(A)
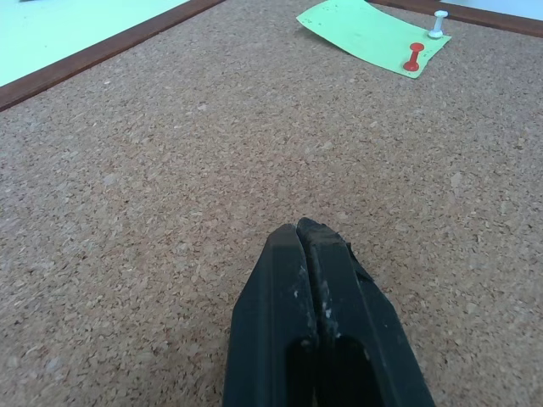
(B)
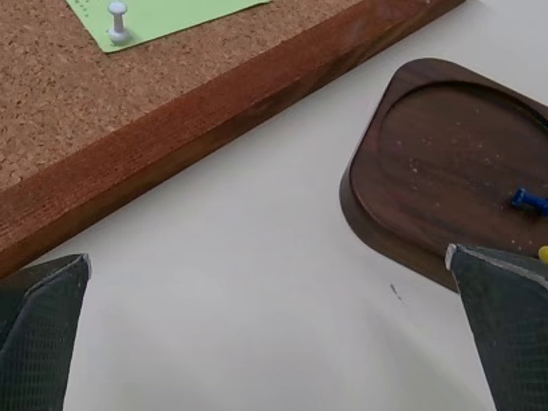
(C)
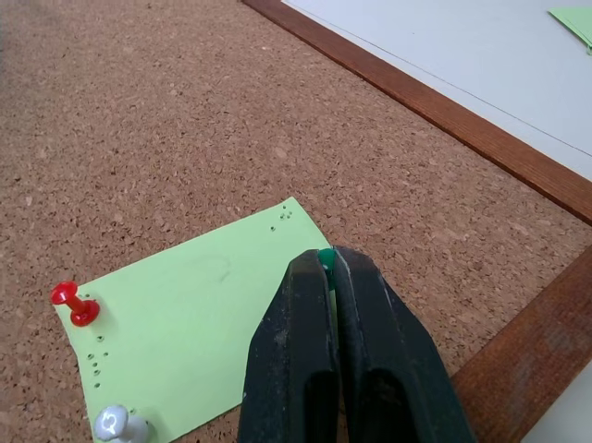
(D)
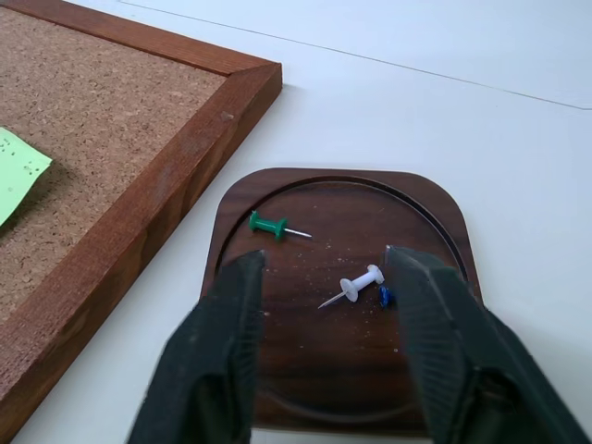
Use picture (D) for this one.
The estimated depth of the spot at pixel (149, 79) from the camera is 172 mm.
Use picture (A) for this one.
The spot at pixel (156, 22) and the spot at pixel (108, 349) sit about 205 mm from each other.
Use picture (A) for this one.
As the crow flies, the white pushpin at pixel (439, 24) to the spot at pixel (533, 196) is 120 mm.
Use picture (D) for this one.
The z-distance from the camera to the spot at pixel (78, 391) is 109 mm.
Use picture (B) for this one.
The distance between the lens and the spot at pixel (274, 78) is 190 mm.
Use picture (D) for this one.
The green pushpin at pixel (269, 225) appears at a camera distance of 128 mm.
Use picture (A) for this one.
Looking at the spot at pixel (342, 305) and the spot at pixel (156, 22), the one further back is the spot at pixel (156, 22).
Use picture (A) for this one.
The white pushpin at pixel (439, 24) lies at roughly 185 mm from the camera.
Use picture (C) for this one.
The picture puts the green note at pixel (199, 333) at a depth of 100 mm.
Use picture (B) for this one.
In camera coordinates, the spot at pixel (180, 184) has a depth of 173 mm.
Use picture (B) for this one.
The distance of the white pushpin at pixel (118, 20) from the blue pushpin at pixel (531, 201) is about 155 mm.
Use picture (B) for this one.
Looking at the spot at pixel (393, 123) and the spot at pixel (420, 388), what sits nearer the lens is the spot at pixel (420, 388).
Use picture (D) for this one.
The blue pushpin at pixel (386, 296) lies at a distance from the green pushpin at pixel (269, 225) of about 46 mm.
